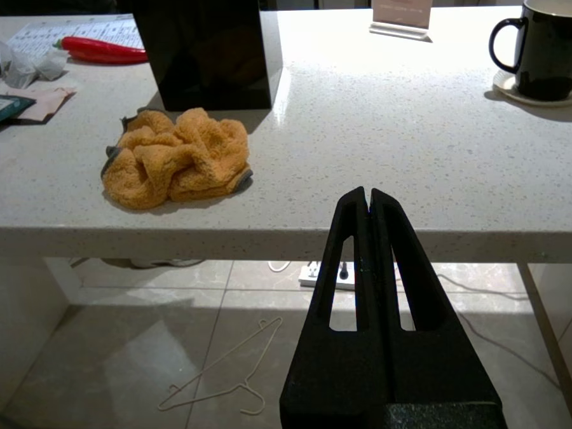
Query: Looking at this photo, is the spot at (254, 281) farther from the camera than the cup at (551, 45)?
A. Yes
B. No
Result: A
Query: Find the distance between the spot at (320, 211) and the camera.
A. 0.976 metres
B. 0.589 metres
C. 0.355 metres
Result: C
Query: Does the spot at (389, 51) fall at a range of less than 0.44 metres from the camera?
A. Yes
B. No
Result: B
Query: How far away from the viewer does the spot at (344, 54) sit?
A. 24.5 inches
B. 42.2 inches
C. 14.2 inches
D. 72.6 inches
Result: A
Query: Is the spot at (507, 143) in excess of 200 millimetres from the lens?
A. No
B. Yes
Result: B
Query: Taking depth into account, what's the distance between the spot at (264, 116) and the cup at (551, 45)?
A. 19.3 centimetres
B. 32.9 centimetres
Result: B
